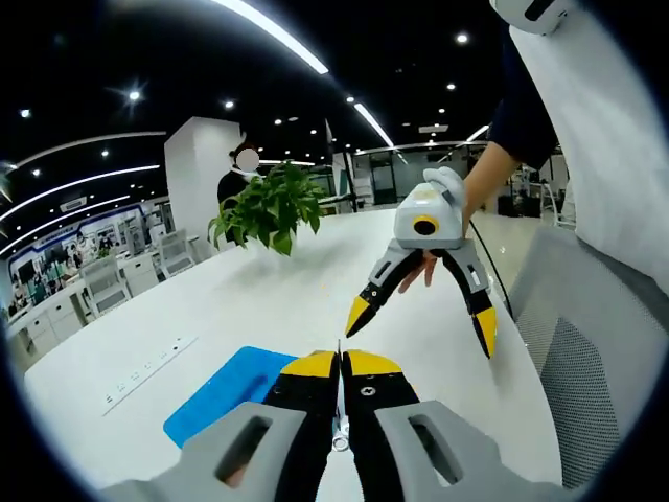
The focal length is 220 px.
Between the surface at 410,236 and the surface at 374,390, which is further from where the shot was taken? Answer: the surface at 410,236
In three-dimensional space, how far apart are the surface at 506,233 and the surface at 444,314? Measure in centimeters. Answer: around 408.8 centimeters
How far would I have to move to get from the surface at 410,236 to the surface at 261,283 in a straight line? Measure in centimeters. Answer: around 48.9 centimeters
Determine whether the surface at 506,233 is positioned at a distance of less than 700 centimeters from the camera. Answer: yes
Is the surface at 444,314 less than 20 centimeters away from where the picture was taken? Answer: no
